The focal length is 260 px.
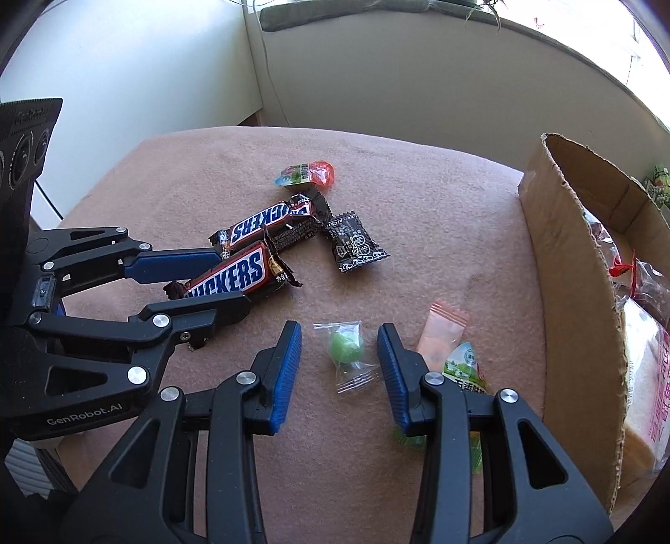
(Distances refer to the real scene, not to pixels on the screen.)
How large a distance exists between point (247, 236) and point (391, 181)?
0.116 metres

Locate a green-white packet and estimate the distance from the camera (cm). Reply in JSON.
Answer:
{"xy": [462, 368], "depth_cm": 9.3}

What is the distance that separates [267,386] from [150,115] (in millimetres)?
556

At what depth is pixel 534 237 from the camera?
13.9 centimetres

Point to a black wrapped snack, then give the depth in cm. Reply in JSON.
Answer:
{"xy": [354, 247], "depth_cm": 14.5}

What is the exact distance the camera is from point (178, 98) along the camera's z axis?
15.44 inches

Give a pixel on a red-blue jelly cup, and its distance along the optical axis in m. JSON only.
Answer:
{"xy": [307, 176], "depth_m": 0.174}

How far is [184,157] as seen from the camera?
25.5 centimetres

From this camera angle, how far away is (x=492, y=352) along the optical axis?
4.29 inches

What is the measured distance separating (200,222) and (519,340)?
9.12 inches

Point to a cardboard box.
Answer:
[561, 260]

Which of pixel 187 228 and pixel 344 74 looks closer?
pixel 187 228

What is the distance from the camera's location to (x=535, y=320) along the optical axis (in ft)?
0.375

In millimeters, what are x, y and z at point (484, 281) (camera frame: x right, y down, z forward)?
(87, 10, 134)

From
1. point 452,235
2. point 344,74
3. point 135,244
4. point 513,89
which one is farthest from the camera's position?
point 344,74

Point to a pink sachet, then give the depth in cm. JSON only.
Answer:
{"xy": [441, 334], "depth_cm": 11.4}

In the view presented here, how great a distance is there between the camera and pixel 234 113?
22.66 inches

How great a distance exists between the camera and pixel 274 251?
0.136 metres

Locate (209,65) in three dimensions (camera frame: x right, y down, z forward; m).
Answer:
(-0.301, -0.470, 0.418)

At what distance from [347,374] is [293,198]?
115 millimetres

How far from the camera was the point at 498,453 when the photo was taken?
1.88 inches

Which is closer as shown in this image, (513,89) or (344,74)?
(513,89)
